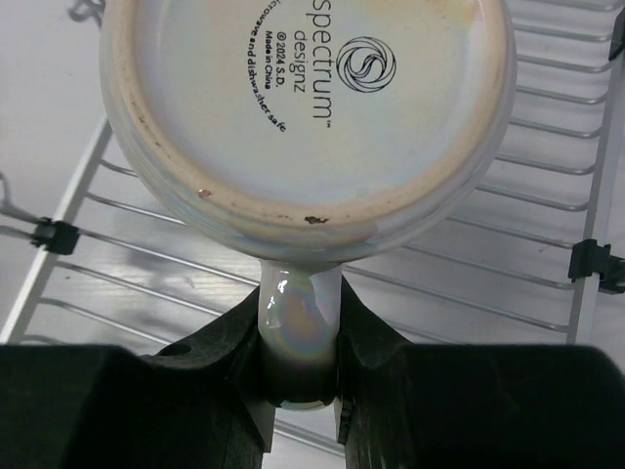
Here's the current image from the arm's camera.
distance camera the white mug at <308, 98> About 8cm.
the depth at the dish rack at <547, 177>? 27cm or so.
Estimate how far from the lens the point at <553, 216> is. About 27cm.
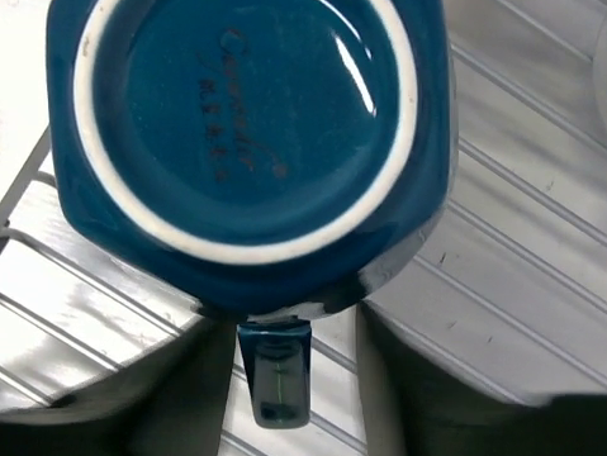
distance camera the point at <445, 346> About 23cm.
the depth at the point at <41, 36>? 22cm or so.
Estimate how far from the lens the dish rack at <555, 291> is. About 23cm.
